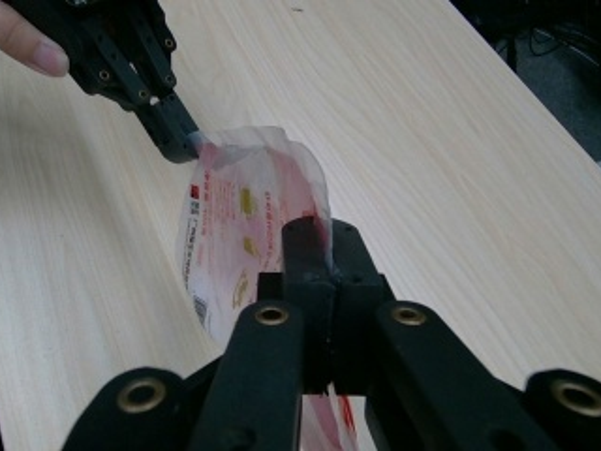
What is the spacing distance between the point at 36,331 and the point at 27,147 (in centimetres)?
15.9

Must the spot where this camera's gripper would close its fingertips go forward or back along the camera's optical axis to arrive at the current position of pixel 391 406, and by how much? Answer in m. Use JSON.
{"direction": "back", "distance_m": 0.043}

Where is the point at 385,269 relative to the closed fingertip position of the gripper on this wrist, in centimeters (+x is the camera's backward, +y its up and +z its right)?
(-24.1, -3.1, 6.9)

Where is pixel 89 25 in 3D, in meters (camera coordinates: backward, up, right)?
(-0.209, 0.106, -0.112)

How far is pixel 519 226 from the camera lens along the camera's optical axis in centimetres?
40.5

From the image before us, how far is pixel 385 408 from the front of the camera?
7.2 cm

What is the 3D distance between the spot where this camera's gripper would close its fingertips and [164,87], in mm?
173

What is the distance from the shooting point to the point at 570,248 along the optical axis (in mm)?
406

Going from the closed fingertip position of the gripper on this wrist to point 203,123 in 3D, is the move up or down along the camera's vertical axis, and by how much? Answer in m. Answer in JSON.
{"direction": "up", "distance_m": 0.103}

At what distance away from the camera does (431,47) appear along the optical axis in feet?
1.634

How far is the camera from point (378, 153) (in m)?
0.409

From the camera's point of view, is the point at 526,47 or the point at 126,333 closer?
the point at 126,333

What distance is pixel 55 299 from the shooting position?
0.286 m

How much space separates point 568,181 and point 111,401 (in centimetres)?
50.5

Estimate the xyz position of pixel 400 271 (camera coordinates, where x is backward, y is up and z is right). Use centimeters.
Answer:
(-35.6, -4.0, 8.6)

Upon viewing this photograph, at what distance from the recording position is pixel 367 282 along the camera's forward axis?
80mm

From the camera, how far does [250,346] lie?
6.3cm

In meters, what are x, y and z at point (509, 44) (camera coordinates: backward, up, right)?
(-1.535, 0.670, 0.771)

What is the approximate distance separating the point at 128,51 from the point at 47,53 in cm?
4.2

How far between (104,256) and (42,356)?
3.14 inches

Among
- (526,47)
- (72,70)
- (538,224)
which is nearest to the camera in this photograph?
(72,70)

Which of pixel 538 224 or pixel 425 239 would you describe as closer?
pixel 425 239

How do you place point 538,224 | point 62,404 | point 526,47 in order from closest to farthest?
point 62,404 → point 538,224 → point 526,47

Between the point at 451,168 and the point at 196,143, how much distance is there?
0.913 feet

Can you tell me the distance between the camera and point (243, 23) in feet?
1.482

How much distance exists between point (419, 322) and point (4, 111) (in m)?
0.407

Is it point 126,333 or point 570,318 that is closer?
point 126,333
